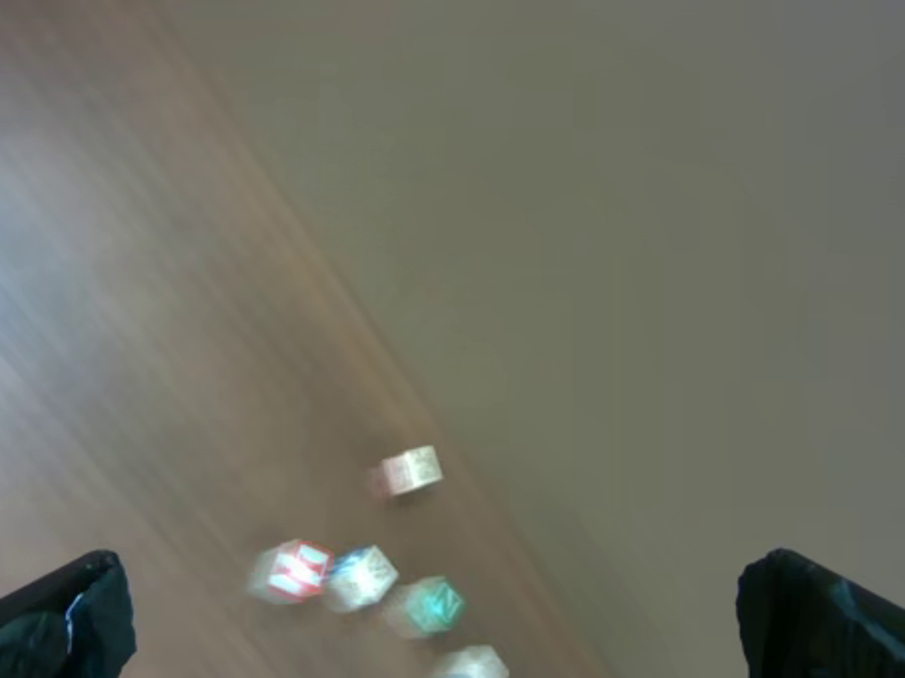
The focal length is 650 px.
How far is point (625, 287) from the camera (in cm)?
42.9
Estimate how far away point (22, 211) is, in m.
0.44
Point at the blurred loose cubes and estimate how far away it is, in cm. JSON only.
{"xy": [362, 577], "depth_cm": 47.5}
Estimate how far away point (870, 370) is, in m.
0.37
